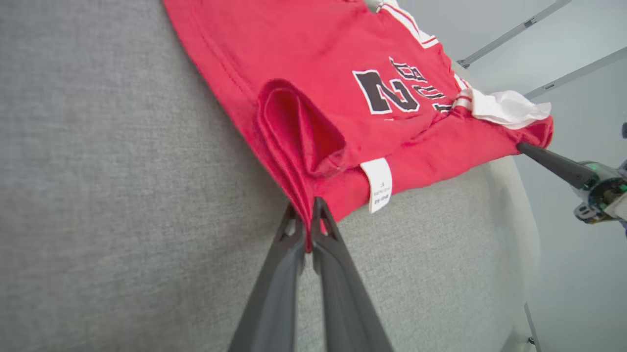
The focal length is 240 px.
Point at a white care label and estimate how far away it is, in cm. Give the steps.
Pixel: (375, 167)
Edge pixels: (374, 160), (383, 206)
Apparent span = sqrt((383 - 374)^2 + (206 - 160)^2) = 47 px
True span: about 3.0 cm
Depth = focal length * true span / apparent span = 240 * 3.0 / 47 = 15.3 cm
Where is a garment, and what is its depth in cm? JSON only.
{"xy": [336, 84], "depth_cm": 18.6}
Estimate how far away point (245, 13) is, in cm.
15.7
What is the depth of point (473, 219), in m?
0.270
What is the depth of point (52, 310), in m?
0.070
